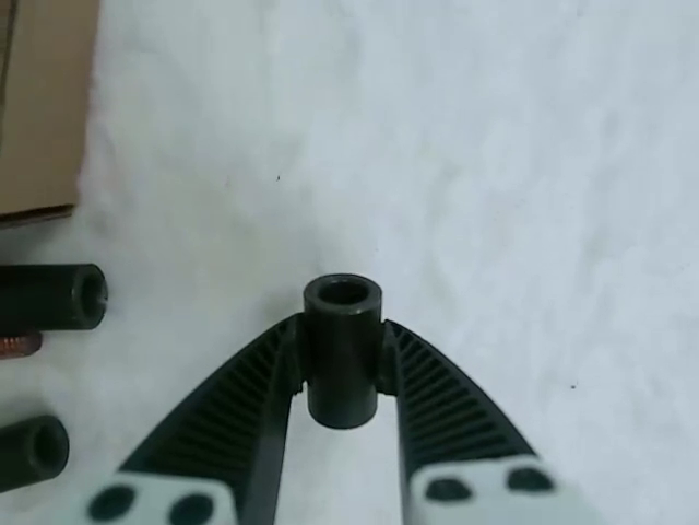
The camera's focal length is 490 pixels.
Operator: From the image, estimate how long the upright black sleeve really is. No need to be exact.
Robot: 4 cm
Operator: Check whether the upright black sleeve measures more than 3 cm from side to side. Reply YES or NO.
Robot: NO
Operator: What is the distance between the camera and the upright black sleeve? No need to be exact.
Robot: 12 cm
